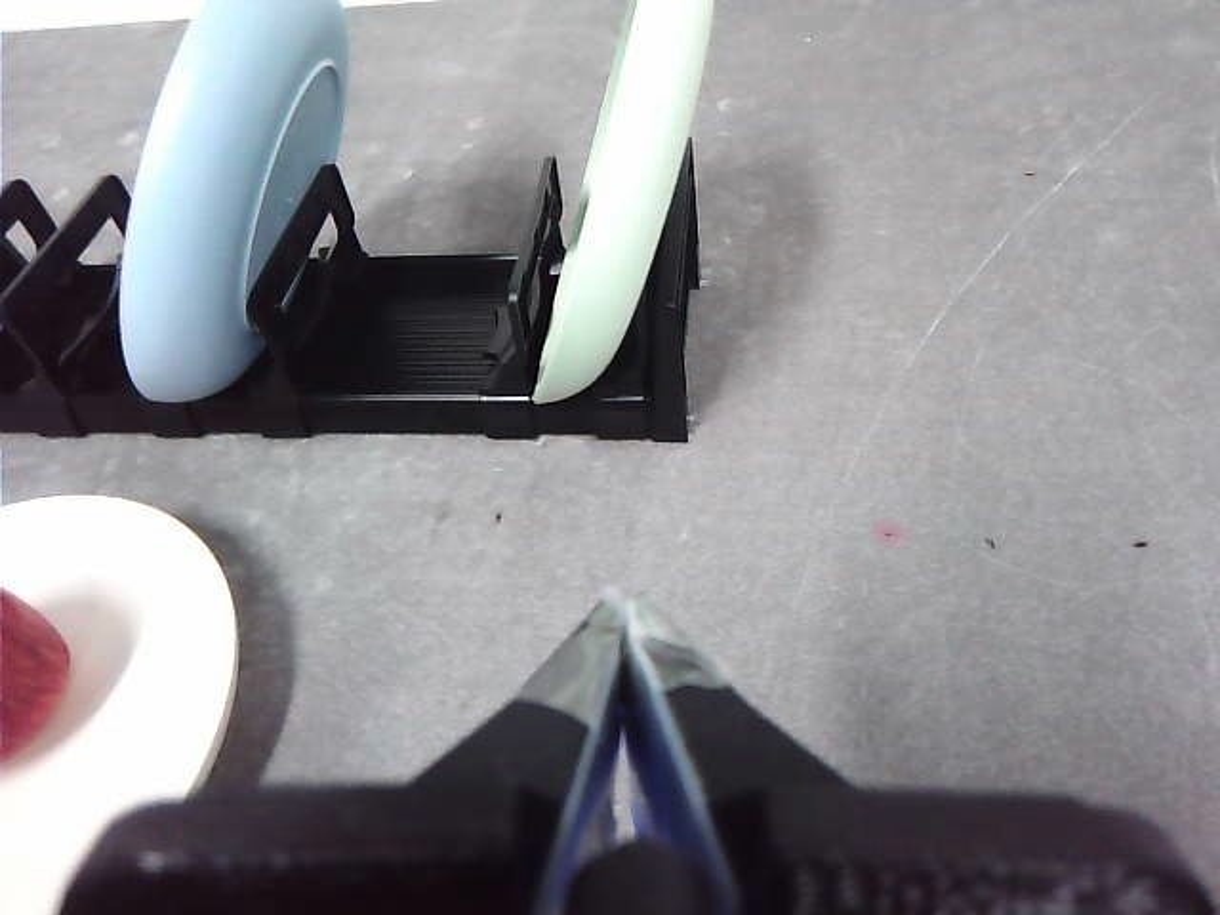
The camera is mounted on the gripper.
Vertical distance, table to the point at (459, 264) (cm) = 1.7
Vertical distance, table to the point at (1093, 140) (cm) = 0.0
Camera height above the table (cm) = 28.9
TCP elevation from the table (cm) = 17.1
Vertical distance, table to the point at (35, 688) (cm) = 3.0
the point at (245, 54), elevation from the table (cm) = 16.9
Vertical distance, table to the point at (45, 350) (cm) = 4.6
